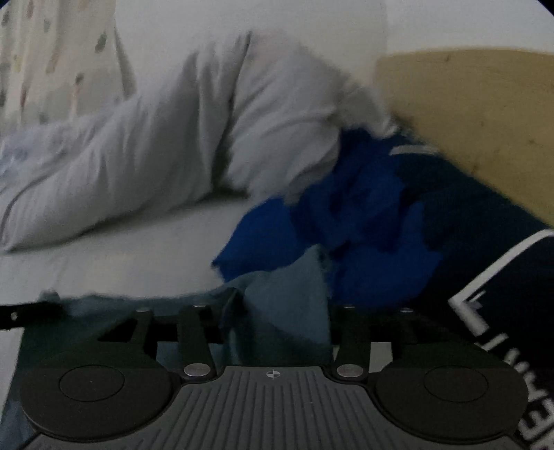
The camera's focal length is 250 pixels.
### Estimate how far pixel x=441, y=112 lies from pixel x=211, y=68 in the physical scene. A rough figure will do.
Measured in 3D, the distance from pixel x=211, y=68 to pixel x=441, y=112 is 48 cm.

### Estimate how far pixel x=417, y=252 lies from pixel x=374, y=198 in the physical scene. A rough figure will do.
Measured in 3D, the distance from pixel x=374, y=198 to pixel x=417, y=252 is 10 cm.

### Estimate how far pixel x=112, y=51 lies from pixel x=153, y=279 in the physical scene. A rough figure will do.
Measured in 3D, the distance from pixel x=153, y=279 to pixel x=112, y=51 is 93 cm.

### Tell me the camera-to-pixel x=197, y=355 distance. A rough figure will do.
From the viewpoint of this photo, pixel x=197, y=355 is 6 cm away.

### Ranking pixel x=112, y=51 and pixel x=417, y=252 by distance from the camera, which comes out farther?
When pixel x=112, y=51 and pixel x=417, y=252 are compared by camera distance, the farther is pixel x=112, y=51.

